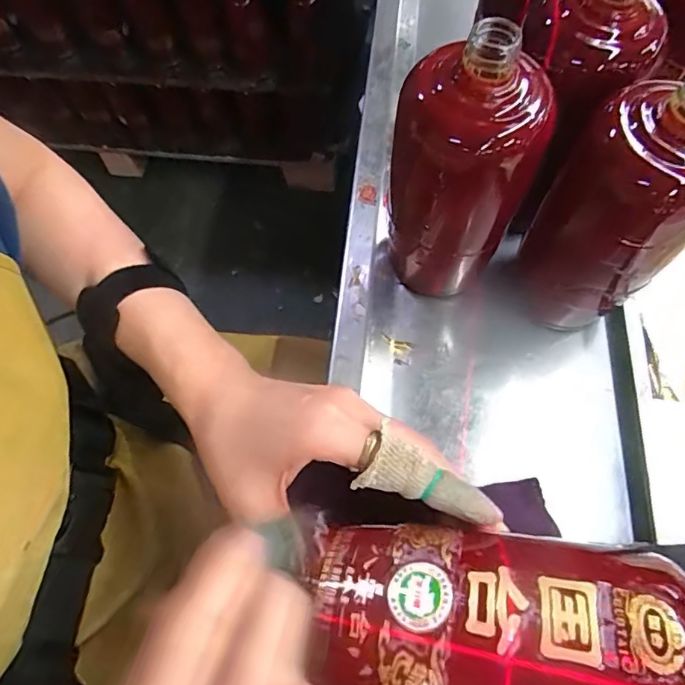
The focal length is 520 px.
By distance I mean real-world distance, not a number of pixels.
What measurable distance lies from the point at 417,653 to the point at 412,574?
0.027m

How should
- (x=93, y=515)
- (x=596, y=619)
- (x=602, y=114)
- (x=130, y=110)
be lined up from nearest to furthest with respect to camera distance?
(x=596, y=619), (x=602, y=114), (x=93, y=515), (x=130, y=110)

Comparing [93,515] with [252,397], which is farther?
[93,515]

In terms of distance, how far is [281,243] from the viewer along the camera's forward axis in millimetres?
1236

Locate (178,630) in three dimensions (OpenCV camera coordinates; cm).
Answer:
(-5.0, 8.8, 16.7)

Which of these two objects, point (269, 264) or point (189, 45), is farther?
point (269, 264)

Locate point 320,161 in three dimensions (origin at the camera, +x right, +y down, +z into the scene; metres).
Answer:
(-0.050, -0.432, 1.207)

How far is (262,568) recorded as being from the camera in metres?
0.194

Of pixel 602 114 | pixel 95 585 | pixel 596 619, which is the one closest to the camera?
pixel 596 619

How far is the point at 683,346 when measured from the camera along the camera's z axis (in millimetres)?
365

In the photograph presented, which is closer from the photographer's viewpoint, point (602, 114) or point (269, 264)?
point (602, 114)

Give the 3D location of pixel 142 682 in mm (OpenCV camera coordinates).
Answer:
(-59, 101, 164)

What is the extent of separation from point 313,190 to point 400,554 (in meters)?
1.120

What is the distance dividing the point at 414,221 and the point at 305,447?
0.569 ft

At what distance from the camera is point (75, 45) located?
1.022 metres

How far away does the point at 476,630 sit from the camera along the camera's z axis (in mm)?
200

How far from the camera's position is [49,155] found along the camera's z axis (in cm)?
35.5

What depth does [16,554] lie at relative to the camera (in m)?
0.212

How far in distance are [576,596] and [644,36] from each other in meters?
0.288

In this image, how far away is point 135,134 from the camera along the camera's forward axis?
123.6 cm

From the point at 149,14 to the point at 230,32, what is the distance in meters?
0.163

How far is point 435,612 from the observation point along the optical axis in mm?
207

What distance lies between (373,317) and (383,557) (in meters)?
0.190
